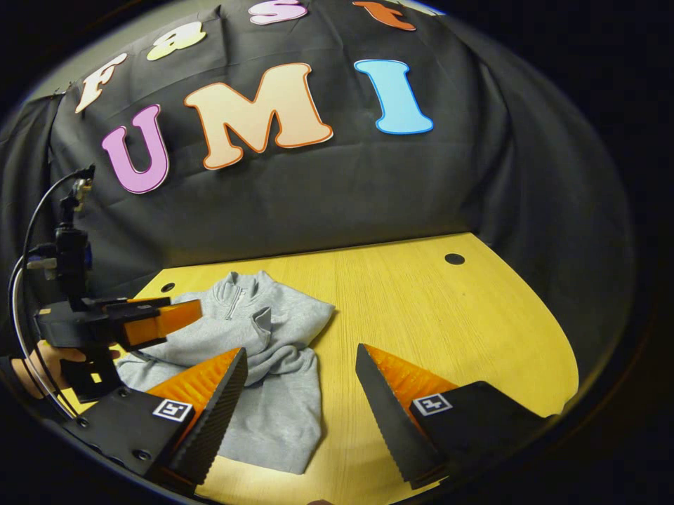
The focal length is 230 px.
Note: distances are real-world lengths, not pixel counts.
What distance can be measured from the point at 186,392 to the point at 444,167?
28.73 inches

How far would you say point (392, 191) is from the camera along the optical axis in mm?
599

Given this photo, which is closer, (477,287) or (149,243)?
(477,287)

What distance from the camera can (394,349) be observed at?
1.093 feet

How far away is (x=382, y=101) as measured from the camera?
48.2 centimetres

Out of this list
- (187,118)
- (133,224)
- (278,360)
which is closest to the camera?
(278,360)

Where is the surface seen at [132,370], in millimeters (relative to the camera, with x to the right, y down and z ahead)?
(-386, 269, 237)

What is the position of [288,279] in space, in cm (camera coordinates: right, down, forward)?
(-12.3, 7.9, 56.5)

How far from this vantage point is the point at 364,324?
1.301 ft

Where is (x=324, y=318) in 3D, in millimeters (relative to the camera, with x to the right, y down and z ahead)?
(-19, 134, 385)

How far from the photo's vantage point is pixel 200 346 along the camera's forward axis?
318 millimetres

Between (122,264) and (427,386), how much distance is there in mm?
964

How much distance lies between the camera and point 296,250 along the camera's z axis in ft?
2.214

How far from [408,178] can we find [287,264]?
17.59 inches

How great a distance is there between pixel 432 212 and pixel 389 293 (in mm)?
335

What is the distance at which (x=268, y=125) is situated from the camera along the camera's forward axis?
49.2 centimetres

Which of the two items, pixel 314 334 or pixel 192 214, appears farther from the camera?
pixel 192 214

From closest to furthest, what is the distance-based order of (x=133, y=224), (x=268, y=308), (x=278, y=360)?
(x=278, y=360)
(x=268, y=308)
(x=133, y=224)

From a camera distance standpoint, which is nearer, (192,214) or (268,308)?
(268,308)

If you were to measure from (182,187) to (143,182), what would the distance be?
15.3cm

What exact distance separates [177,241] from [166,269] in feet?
0.590

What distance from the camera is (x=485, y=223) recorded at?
65.3cm

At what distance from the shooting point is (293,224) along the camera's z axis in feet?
2.076
